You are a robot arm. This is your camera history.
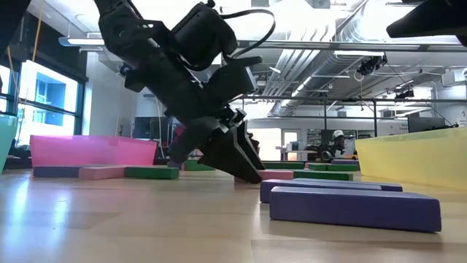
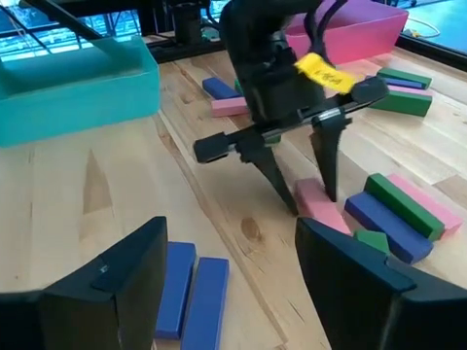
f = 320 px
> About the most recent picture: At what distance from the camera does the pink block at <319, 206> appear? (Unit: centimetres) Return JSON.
{"value_cm": 30.1}
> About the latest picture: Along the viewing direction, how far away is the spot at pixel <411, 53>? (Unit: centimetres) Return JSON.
{"value_cm": 61.0}
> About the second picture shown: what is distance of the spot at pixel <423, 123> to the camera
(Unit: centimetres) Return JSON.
{"value_cm": 43.1}
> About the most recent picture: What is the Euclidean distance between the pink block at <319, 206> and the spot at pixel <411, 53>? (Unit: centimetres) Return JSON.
{"value_cm": 47.3}
